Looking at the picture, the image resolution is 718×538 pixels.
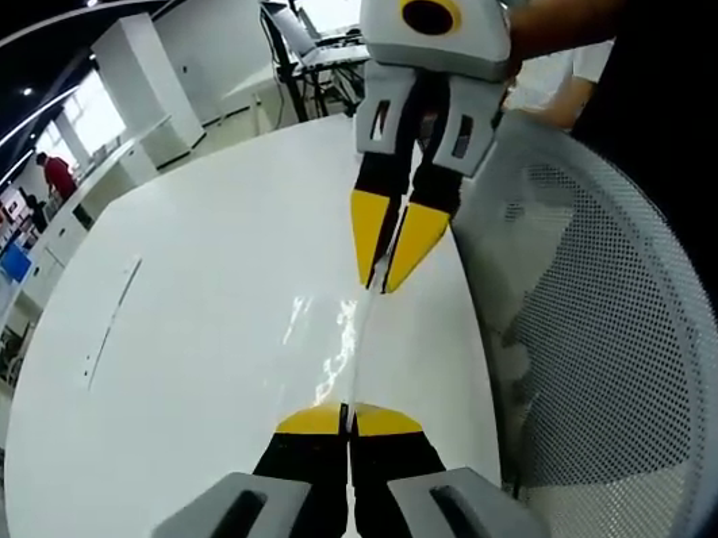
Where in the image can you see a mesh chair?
(606, 350)

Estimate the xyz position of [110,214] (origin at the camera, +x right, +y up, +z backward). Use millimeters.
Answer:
(-923, 209, -753)

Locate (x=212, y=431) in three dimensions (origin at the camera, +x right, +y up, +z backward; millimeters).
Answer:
(-148, -168, -232)

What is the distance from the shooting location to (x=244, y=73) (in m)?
3.357

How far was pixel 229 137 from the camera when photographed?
10.251 ft

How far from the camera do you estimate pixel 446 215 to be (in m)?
0.137

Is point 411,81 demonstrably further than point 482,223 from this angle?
No

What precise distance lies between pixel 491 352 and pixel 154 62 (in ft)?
14.903

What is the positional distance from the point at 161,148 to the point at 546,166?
431.0cm

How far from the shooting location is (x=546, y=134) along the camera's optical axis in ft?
0.657

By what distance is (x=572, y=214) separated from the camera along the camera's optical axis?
186 millimetres

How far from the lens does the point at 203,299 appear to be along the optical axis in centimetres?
35.4

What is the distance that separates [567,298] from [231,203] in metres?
0.540

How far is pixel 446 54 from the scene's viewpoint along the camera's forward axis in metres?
0.098

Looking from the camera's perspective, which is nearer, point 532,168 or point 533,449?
point 533,449

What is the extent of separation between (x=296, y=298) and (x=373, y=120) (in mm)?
229

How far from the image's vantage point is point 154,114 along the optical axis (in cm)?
269.1

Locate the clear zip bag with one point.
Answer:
[356,344]

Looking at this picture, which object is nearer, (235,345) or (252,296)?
(235,345)
